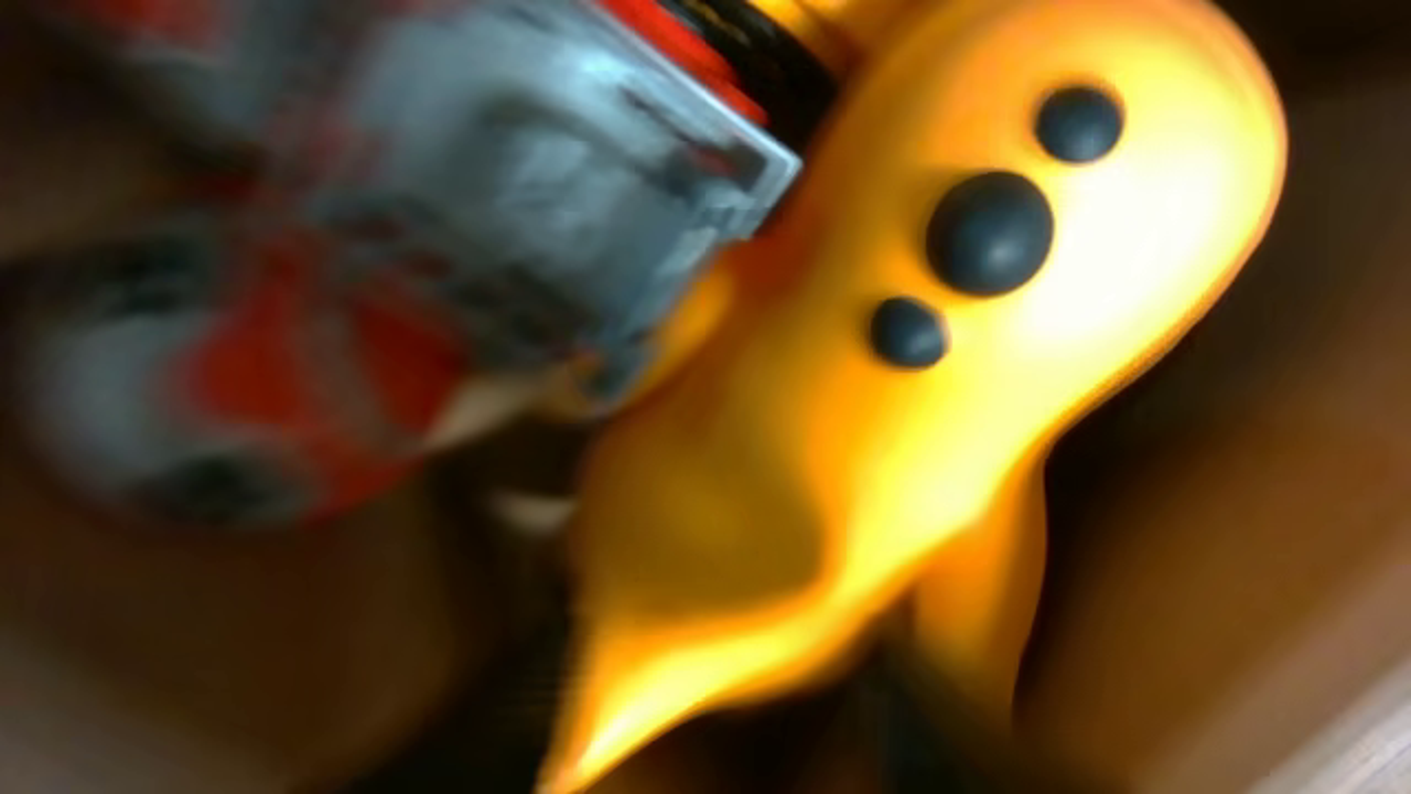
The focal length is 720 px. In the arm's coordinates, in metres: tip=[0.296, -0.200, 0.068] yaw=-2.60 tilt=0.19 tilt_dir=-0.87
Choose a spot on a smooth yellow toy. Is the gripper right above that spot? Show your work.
Smooth yellow toy: pixel (1017, 230)
Spot straight below the gripper: (705, 651)
Gap right in the picture ≈ 0.032 m
Gap up in the picture ≈ 0.055 m
Picture right, in the arm's axes = (cos(yaw), sin(yaw)) = (cos(-2.60), sin(-2.60)) = (-0.857, -0.516)
Picture up, in the arm's axes = (-sin(yaw), cos(yaw)) = (0.516, -0.857)
Move = gap right · picture right + gap up · picture up = 0.032 · (-0.857, -0.516) + 0.055 · (0.516, -0.857) = (0.001, -0.064) m
Target = tip + move = (0.296, -0.200) + (0.001, -0.064) = (0.297, -0.264) m
Length of the move = √(0.001² + (-0.064)²) = 0.064 m
Lined up (within 0.02 m)? 0.064 ≥ 0.02, so no
